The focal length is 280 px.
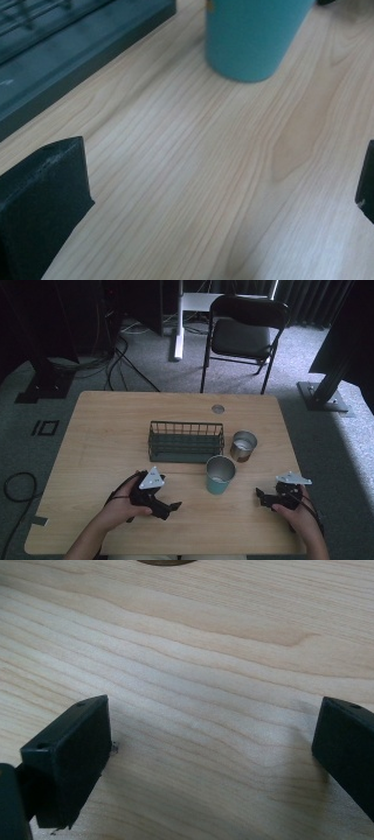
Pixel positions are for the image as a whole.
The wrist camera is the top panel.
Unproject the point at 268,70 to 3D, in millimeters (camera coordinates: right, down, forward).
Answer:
(59, -51, 199)

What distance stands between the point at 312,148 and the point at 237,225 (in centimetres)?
7.4

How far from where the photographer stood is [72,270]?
12.9 cm

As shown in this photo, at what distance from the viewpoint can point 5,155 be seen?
16.1cm

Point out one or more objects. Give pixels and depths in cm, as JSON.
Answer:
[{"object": "basket", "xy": [21, 57], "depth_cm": 17.7}, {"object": "teal cup", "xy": [255, 29], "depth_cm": 16.7}]

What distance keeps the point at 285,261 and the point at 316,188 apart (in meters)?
0.048

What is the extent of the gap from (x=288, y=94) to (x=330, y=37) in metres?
0.093

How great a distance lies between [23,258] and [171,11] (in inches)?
9.11

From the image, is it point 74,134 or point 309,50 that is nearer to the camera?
point 74,134

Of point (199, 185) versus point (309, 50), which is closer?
point (199, 185)

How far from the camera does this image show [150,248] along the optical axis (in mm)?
137

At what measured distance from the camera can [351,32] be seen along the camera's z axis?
254mm

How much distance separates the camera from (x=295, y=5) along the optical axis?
0.507ft

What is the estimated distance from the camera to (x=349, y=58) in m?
0.232

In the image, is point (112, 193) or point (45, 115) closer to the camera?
point (112, 193)

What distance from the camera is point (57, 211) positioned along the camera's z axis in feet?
0.240

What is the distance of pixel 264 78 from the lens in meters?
0.207

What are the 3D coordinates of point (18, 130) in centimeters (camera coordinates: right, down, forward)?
(-10.2, -0.6, 17.1)
